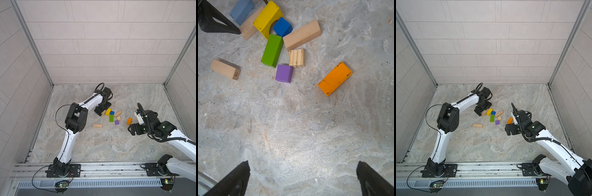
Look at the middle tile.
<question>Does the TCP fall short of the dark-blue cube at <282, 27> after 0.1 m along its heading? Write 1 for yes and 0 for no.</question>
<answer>1</answer>
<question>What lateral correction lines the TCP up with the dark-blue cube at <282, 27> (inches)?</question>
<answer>1.5 left</answer>
